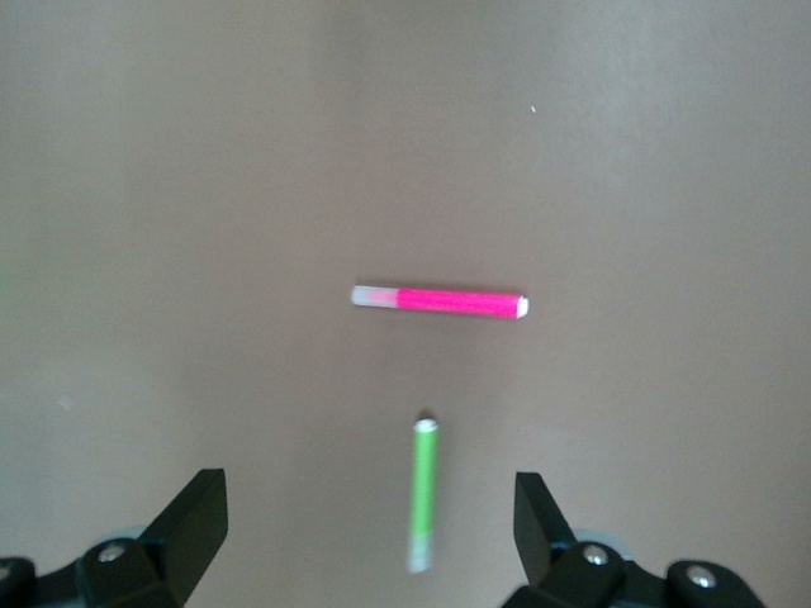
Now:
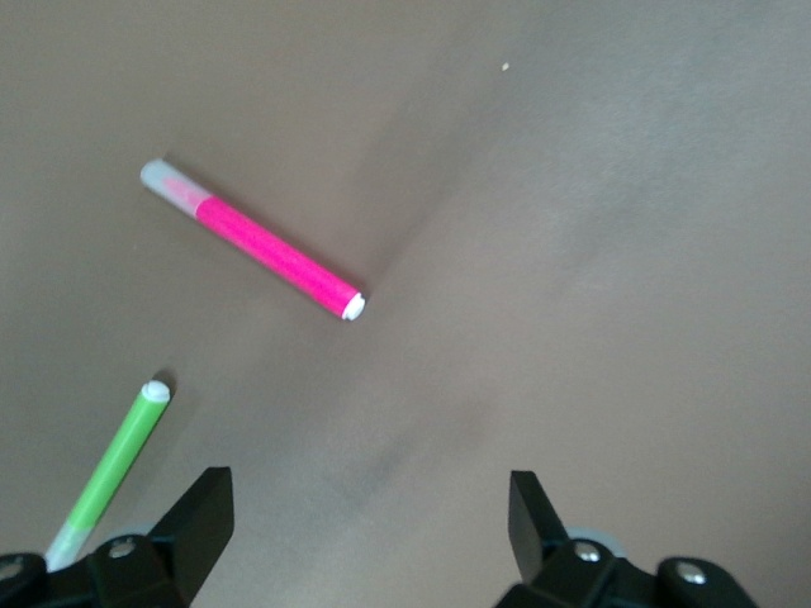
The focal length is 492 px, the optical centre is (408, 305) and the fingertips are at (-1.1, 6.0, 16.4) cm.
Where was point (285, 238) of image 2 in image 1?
[455, 289]
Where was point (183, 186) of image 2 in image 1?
[379, 293]
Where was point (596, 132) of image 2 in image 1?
[615, 112]
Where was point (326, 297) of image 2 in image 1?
[500, 310]
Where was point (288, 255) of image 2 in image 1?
[462, 298]
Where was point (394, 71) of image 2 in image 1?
[466, 153]
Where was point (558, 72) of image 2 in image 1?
[568, 92]
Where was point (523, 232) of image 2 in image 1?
[604, 200]
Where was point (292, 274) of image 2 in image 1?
[471, 308]
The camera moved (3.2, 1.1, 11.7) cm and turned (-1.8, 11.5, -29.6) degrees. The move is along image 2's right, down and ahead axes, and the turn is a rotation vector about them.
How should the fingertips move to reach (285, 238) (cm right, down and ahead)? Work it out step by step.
Match in image 1: (455, 289)
Lens distortion: small
Corrected for the turn = (455, 289) rotated by (1.8, -11.5, 29.6) degrees = (366, 274)
Shift in x = 366 - 285 = 81 px
Pixels from centre = 366 - 408 = -42 px
Depth = (focal length * move right - pixels from centre * move ahead) / shift = (492 * 3.2 - (-42) * 11.7) / 81 = (1574.4 - (-491.4)) / 81 = 2065.8 / 81 = 25.5 cm
Right of the camera = (x - centre x) * depth / focal length = (285 - 408) * 25.5 / 492 = -6.4 cm
Down from the camera = (y - centre y) * depth / focal length = (238 - 305) * 25.5 / 492 = -3.5 cm
Offset = (right, down, depth) - fingertips = (-6.4, -3.5, 25.5) - (-1.1, 6.0, 16.4) = (-5.3, -9.5, 9.1) cm
Would closing now pinch that exact spot? no
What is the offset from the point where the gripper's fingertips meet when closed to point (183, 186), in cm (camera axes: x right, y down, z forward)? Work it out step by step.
Match in image 1: (379, 293)
Lens distortion: small
Corrected for the turn = (379, 293) rotated by (1.8, -11.5, 29.6) degrees = (296, 239)
Shift in x = 296 - 183 = 113 px
Pixels from centre = 296 - 408 = -112 px
Depth = (focal length * move right - pixels from centre * move ahead) / shift = (492 * 3.2 - (-112) * 11.7) / 113 = (1574.4 - (-1310.4)) / 113 = 2884.8 / 113 = 25.5 cm
Right of the camera = (x - centre x) * depth / focal length = (183 - 408) * 25.5 / 492 = -11.7 cm
Down from the camera = (y - centre y) * depth / focal length = (186 - 305) * 25.5 / 492 = -6.2 cm
Offset = (right, down, depth) - fingertips = (-11.7, -6.2, 25.5) - (-1.1, 6.0, 16.4) = (-10.6, -12.2, 9.1) cm
Would closing now pinch that exact spot? no
